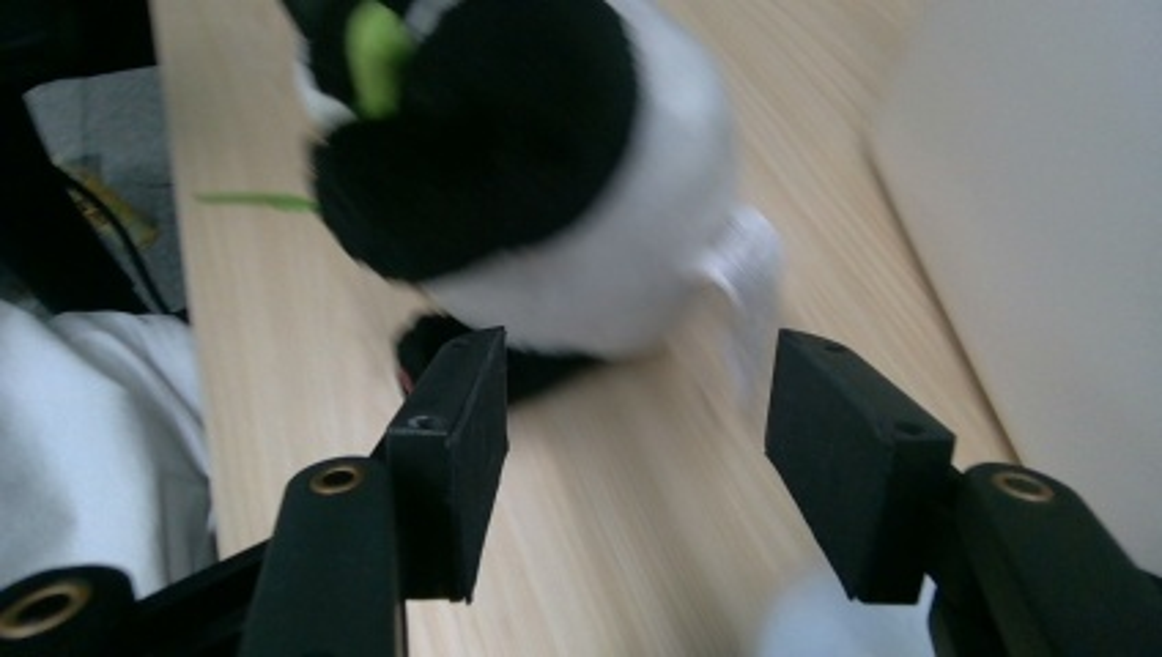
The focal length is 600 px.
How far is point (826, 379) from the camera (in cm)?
8.4
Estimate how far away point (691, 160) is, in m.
0.160
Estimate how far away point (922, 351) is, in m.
0.250
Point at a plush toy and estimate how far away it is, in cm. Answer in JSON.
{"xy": [527, 149], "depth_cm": 14.3}
